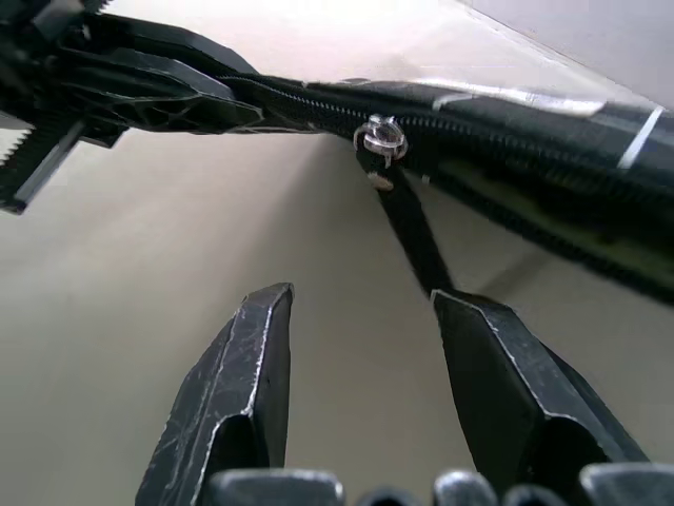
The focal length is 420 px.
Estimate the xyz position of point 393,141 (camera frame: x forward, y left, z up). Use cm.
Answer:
(9.9, -1.5, 2.6)

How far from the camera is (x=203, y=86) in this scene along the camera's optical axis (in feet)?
0.405

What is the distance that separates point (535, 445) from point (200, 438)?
0.158ft

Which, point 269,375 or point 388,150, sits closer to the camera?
point 269,375

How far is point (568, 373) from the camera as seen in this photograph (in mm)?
65

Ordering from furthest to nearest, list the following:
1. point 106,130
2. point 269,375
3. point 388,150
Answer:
point 106,130
point 388,150
point 269,375

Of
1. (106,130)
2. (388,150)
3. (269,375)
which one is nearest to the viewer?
(269,375)

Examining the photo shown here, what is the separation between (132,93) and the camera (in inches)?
4.89

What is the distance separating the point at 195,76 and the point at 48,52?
44mm

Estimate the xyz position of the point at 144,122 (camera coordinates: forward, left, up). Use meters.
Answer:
(0.134, 0.061, 0.042)

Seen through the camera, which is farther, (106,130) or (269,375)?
(106,130)

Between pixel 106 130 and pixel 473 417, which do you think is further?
pixel 106 130

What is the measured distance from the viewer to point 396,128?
0.322 feet

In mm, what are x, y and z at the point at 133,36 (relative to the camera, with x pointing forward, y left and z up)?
(128, 62, 68)

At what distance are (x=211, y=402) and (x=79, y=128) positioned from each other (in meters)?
0.119

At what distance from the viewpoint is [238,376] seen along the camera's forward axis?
6.4 cm

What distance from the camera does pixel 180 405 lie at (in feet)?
0.202

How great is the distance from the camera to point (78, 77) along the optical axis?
0.413 ft

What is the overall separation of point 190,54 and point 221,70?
0.037 ft

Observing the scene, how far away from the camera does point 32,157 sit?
12.8 centimetres

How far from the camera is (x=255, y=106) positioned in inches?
4.94

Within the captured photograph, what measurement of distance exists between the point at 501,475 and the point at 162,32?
146 millimetres

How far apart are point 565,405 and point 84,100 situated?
0.150 m
